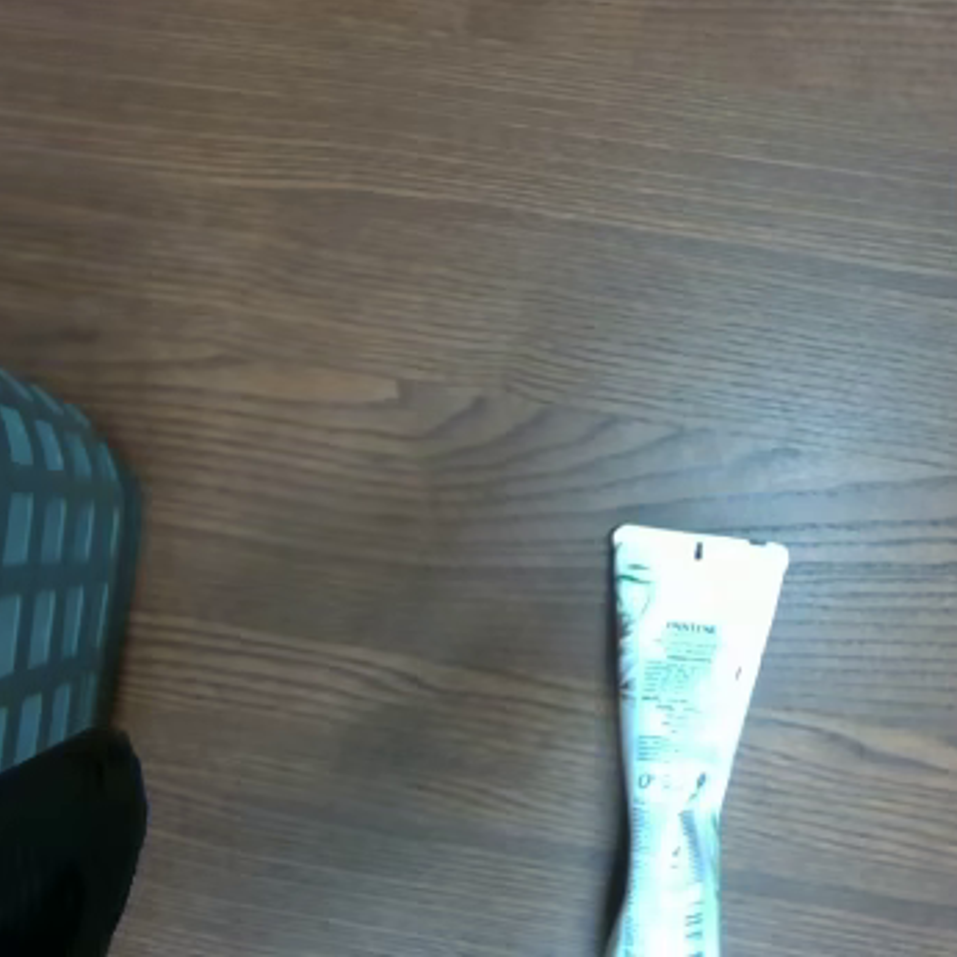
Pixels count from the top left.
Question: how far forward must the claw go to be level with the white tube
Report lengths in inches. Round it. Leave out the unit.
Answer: 10

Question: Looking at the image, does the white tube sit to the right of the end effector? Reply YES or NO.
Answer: YES

